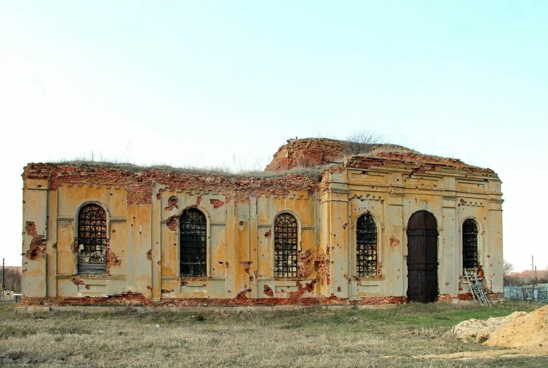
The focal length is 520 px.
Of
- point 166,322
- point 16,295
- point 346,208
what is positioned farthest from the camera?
point 16,295

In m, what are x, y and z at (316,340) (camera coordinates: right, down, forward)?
(0.95, 3.46, 11.55)

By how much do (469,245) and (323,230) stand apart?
20.1 feet

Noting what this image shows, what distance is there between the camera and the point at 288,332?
43.0ft

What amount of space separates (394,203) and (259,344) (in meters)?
9.29

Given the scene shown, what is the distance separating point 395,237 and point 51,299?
1135cm

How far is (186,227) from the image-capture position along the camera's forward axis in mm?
16906

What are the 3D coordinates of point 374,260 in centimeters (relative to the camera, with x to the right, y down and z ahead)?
(352, 267, 1823)

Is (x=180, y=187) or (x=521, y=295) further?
(x=521, y=295)

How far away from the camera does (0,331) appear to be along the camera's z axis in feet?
38.4

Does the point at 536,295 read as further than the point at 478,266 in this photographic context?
Yes

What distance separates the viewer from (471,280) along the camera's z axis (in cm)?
1944

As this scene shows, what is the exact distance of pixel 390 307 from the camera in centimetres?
1786

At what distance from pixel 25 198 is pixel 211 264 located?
5924mm

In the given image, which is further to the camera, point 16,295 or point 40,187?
point 16,295

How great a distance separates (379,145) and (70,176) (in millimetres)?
13569

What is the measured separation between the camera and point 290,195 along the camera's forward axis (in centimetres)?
1786

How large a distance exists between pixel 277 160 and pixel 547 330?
1513cm

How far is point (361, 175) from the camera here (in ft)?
59.7

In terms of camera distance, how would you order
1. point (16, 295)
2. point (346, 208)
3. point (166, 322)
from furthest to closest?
point (16, 295) → point (346, 208) → point (166, 322)

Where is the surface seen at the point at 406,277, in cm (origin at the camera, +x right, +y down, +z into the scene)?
(468, 329, 1839)

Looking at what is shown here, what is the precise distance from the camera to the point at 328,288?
1730 centimetres

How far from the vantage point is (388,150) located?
2048 cm
